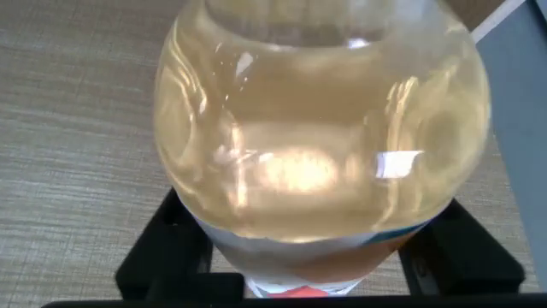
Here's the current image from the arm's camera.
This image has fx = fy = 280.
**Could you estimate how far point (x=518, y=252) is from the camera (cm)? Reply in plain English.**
From the lens, point (x=518, y=252) is about 21.1 cm away.

